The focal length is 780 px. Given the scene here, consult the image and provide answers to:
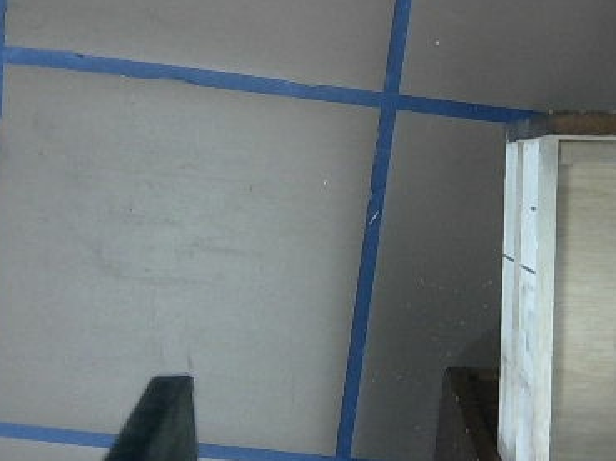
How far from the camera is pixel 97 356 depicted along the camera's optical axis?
20.07 inches

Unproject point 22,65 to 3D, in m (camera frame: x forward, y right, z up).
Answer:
(0.479, -0.171, 0.099)

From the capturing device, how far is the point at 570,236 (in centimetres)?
36.5

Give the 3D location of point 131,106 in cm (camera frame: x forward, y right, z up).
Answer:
(48.0, -10.7, 7.6)

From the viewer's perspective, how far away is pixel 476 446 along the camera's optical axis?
1.284 ft

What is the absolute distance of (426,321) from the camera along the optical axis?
1.627 feet

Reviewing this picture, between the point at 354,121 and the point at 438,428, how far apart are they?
20.4 centimetres

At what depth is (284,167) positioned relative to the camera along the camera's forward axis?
48.3 centimetres

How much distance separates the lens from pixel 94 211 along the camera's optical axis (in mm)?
493

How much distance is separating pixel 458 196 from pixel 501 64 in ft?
0.28

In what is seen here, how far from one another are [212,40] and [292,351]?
0.655ft

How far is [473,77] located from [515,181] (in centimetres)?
12.1

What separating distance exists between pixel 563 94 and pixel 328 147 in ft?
0.49

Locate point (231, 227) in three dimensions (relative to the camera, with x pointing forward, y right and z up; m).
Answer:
(0.491, -0.047, 0.002)

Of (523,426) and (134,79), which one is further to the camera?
(134,79)

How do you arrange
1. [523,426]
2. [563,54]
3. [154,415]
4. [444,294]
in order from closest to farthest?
[154,415], [523,426], [563,54], [444,294]

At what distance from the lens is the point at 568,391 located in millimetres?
370

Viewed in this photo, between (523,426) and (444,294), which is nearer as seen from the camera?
(523,426)

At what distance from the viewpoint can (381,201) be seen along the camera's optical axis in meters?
0.48

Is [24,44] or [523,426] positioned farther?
[24,44]

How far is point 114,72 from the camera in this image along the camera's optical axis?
0.48 metres

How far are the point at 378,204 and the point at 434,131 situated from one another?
5.7cm

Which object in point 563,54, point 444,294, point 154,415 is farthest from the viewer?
point 444,294
